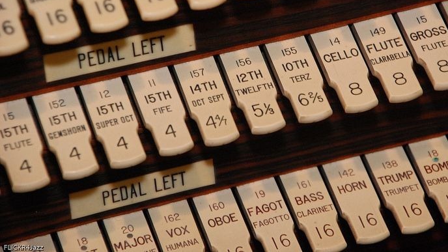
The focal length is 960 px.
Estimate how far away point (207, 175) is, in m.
0.416
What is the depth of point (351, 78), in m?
0.413
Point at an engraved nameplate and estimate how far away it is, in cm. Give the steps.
Position in the image: (119, 53)
Edge pixels: (45, 68), (193, 36)
Apparent size = √((193 - 45)² + (68 - 36)²) = 151 px
Physical size ≈ 6.4 cm
Depth = focal length · physical size / apparent size = 960 · 6.4 / 151 = 40.7 cm
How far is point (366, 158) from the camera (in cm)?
42.6
